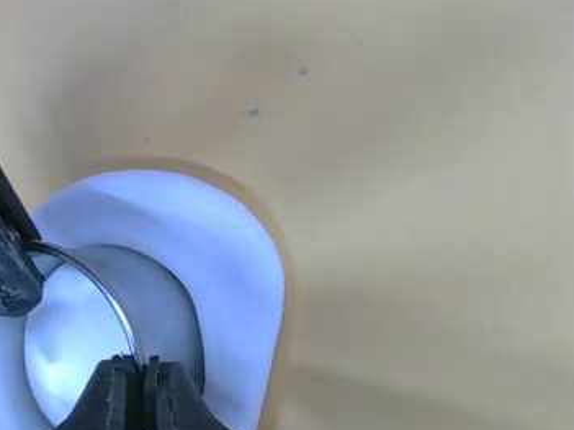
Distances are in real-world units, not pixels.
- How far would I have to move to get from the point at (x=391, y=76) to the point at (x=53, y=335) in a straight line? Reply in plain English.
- Somewhere around 9.8 centimetres.
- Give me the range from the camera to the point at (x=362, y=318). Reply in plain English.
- About 15.9 centimetres.
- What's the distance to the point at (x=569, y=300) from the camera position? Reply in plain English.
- It's 14.6 centimetres away.
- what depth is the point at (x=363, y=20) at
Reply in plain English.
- Close to 15.8 centimetres.
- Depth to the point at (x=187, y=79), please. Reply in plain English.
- Depth: 17.3 centimetres.
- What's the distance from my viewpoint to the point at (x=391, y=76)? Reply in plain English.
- About 15.7 centimetres from the camera.
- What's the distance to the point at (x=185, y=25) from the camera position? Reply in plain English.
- 17.3 centimetres, roughly.
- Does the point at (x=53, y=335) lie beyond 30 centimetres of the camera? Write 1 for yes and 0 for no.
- 0
